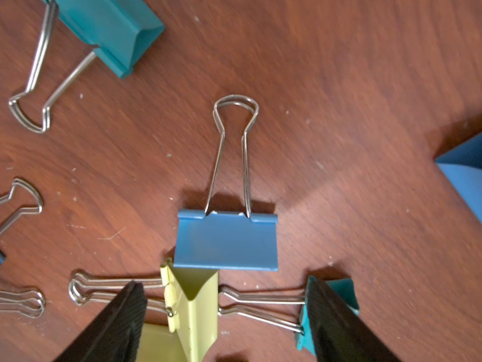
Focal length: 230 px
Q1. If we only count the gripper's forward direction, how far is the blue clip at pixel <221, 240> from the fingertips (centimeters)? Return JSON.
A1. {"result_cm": 2.5}

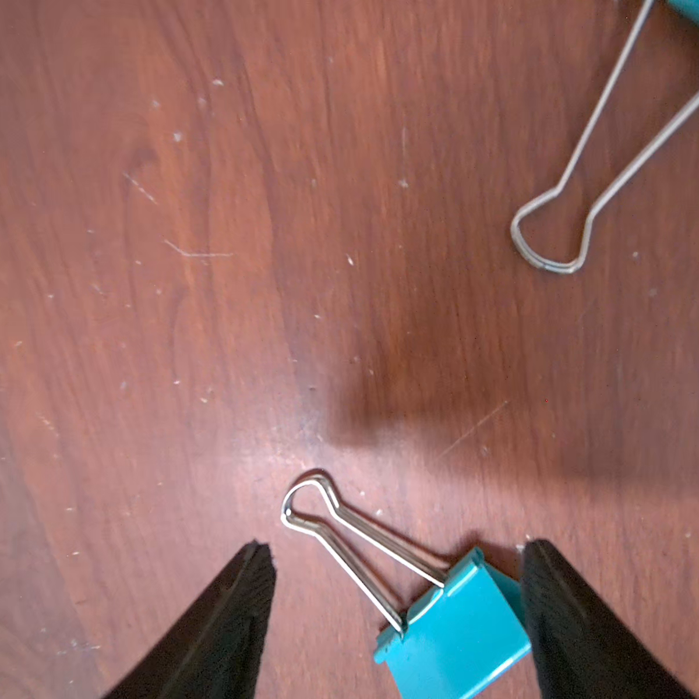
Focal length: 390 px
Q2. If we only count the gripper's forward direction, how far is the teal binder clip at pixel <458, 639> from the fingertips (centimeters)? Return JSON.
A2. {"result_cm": 0.7}

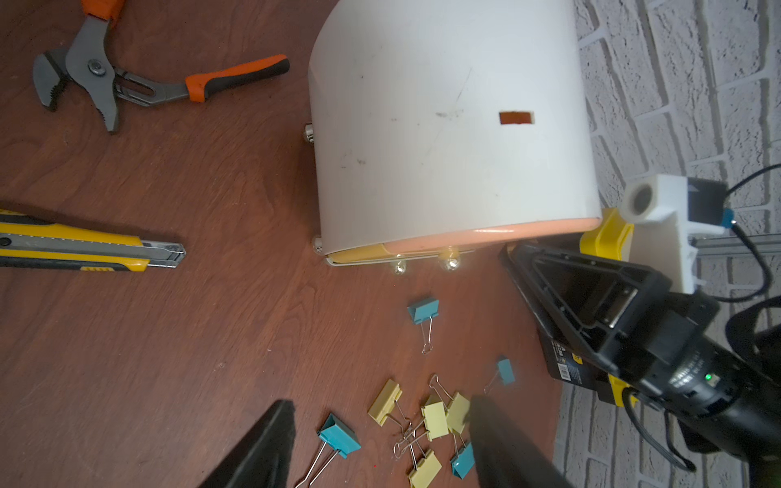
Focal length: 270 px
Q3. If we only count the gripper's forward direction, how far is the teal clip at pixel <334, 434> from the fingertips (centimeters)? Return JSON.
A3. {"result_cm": 13.5}

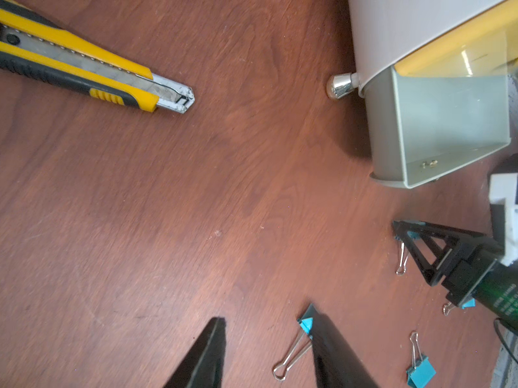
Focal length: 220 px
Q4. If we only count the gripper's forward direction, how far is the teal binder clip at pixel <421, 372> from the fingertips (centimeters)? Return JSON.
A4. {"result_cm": 13.9}

